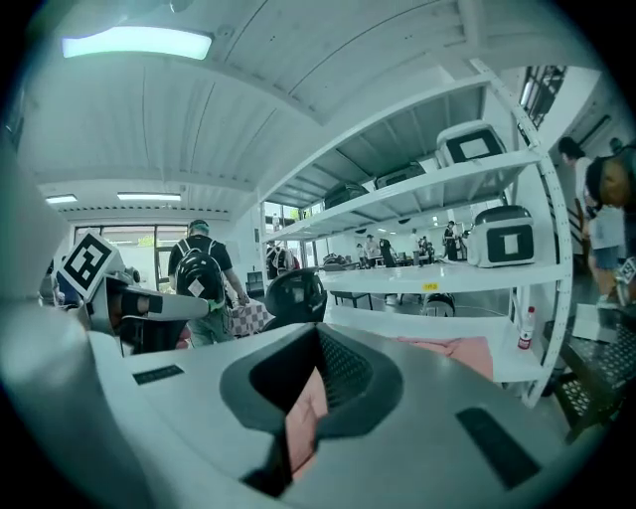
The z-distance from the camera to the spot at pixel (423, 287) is 0.53 meters.
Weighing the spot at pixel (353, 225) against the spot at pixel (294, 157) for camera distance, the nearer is the spot at pixel (353, 225).
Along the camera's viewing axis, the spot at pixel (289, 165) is 2.16 meters out.
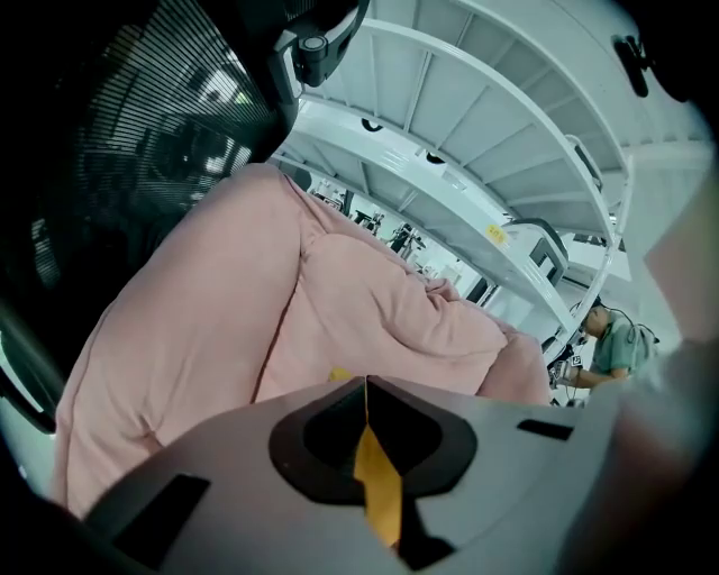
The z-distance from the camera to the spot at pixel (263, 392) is 0.17 meters.
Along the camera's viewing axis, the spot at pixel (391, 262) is 0.22 meters out.
